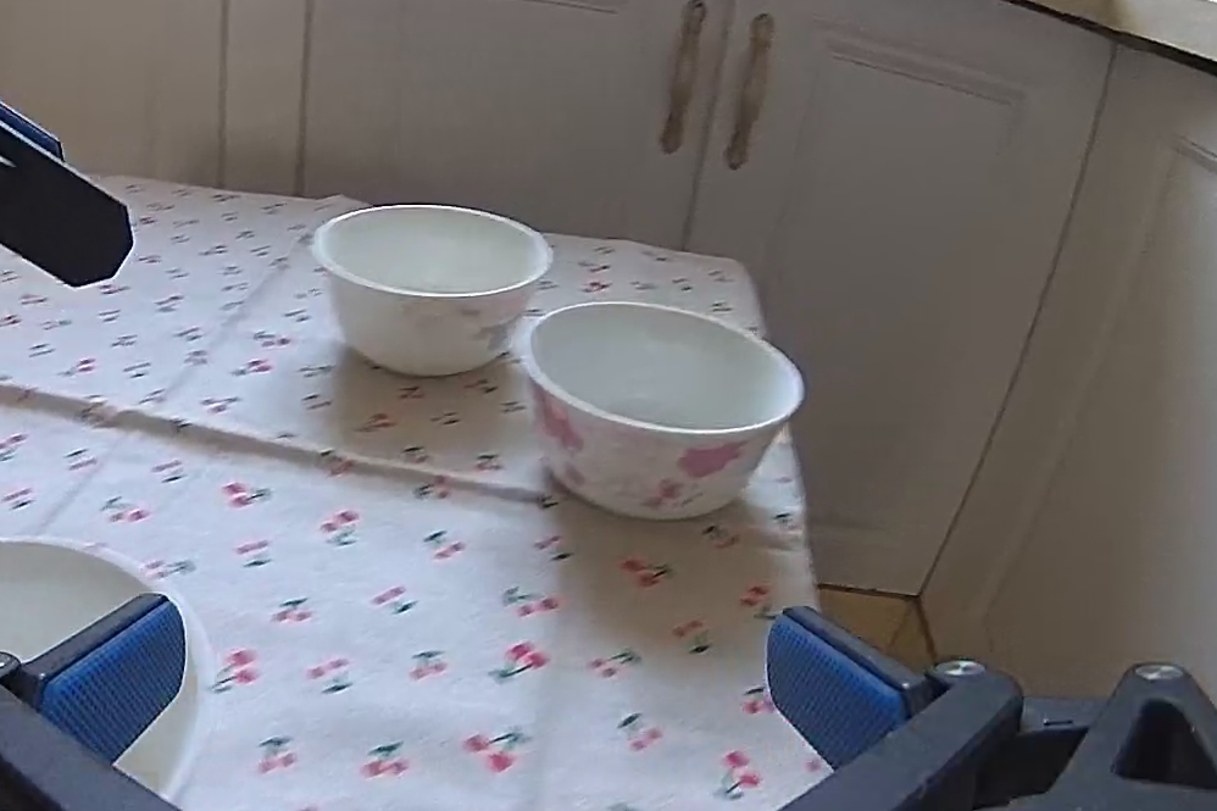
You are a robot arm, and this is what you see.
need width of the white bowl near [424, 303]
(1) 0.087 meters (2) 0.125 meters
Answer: 1
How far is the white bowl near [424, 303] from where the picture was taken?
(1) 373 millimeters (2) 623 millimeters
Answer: 1
